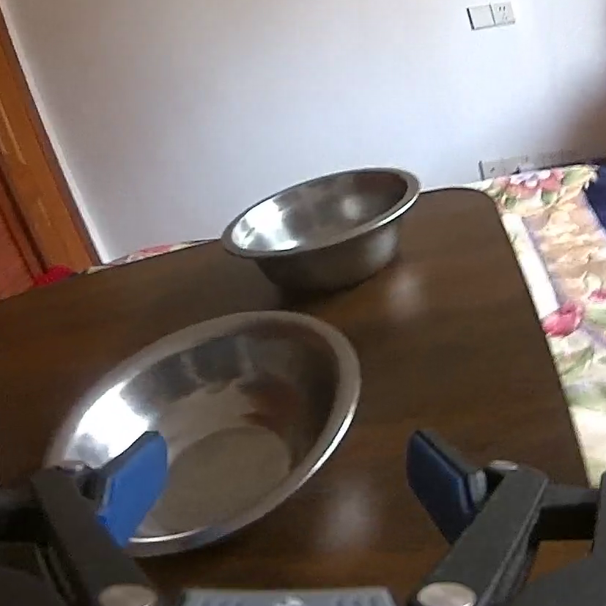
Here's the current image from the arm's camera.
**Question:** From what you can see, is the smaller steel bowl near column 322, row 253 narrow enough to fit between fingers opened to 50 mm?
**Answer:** Nope.

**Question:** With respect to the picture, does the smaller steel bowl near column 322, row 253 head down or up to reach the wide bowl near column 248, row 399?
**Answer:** Down.

